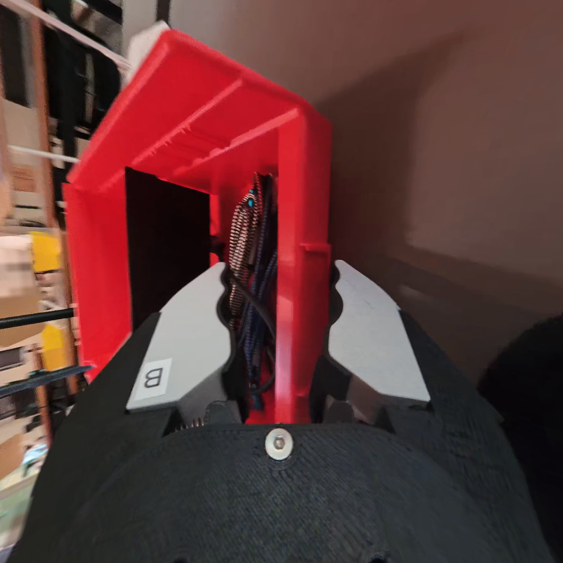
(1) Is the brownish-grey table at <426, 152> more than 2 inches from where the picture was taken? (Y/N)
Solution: Y
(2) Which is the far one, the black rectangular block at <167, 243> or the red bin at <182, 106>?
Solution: The black rectangular block
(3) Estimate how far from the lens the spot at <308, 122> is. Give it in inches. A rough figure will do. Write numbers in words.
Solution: Four inches
